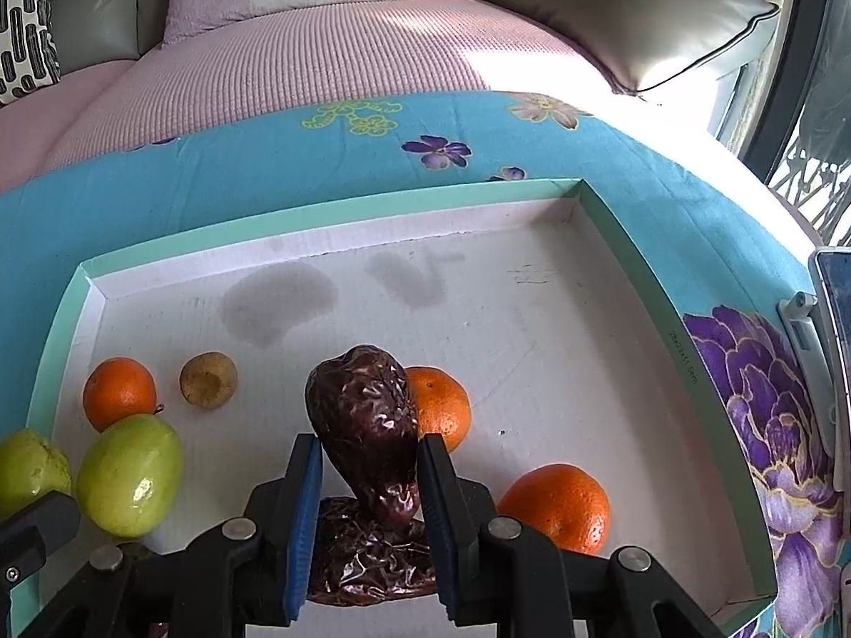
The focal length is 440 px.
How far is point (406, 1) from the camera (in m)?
0.544
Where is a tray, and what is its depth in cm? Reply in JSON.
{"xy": [515, 286], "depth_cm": 20.8}
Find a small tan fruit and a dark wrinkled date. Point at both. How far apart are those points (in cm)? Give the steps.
Small tan fruit: pixel (210, 377), depth ≈ 16.9 cm
Dark wrinkled date: pixel (360, 409), depth ≈ 11.6 cm
Gap across the image ≈ 6.2 cm
Depth gap = 16.9 - 11.6 = 5.3 cm
Total distance = √(gap across the image² + depth gap²) = √(6.2² + 5.3²) = 8.2 cm
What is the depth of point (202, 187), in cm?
28.5
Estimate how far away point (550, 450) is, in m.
0.160
